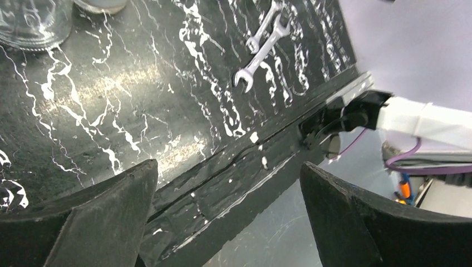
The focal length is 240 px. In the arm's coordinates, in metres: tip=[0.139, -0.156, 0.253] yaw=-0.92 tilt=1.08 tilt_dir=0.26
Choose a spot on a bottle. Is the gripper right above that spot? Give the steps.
Bottle: pixel (35, 19)
Going straight down, the gripper lands at: (131, 157)
Offset right in the picture ≈ -0.115 m
Offset up in the picture ≈ 0.151 m
Picture right, in the arm's axes = (cos(yaw), sin(yaw)) = (cos(-0.92), sin(-0.92)) = (0.606, -0.796)
Picture up, in the arm's axes = (-sin(yaw), cos(yaw)) = (0.796, 0.606)
Move = offset right × picture right + offset up × picture up = -0.115 × (0.606, -0.796) + 0.151 × (0.796, 0.606) = (0.051, 0.183) m
Goal = tip + move = (0.139, -0.156) + (0.051, 0.183) = (0.190, 0.027) m
Length of the move = √(0.051² + 0.183²) = 0.190 m
Lined up (within 0.02 m)? 0.190 ≥ 0.02, so no
